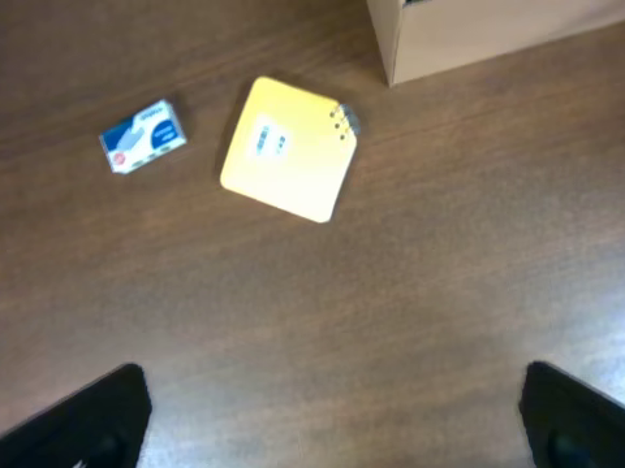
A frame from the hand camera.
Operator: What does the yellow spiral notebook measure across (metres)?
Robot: about 0.080 m
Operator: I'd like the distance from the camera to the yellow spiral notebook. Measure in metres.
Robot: about 0.282 m
